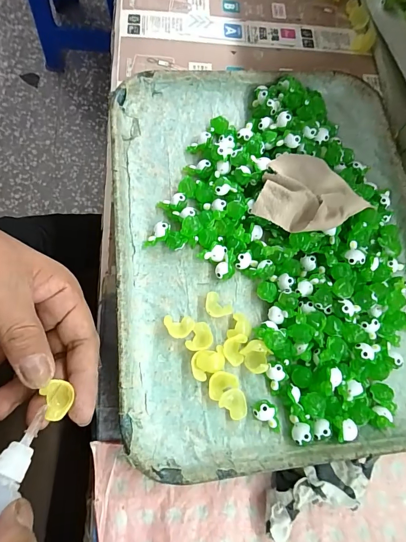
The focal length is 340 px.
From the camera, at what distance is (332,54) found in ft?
1.260

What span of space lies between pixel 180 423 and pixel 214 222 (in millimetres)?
159

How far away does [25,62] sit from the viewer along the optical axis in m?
1.289

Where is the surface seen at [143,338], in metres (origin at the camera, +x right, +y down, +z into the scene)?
(-0.046, 0.051, 0.259)

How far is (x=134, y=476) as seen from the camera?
238 millimetres

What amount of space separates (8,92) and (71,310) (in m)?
1.351

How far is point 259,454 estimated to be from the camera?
23.6 centimetres

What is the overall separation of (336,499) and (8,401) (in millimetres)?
217

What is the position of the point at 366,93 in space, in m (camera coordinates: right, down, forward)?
(0.167, -0.181, 0.346)

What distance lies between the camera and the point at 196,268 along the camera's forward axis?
0.283 metres

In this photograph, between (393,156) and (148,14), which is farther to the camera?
(148,14)

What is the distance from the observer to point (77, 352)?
8.69 inches

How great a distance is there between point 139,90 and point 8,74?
1269mm

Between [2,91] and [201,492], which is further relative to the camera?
[2,91]

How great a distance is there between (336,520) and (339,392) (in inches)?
3.44

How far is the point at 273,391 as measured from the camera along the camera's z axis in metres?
0.256

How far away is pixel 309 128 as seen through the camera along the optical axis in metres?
0.296

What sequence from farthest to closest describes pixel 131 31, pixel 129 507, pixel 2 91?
1. pixel 2 91
2. pixel 131 31
3. pixel 129 507

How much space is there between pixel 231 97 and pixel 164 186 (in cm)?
12.2

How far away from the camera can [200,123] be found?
1.083 feet

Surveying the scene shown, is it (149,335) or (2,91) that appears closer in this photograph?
(149,335)

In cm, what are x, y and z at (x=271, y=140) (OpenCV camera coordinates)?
(6.1, -11.5, 29.7)

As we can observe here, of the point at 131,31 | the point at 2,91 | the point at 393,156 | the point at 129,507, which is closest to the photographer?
the point at 129,507
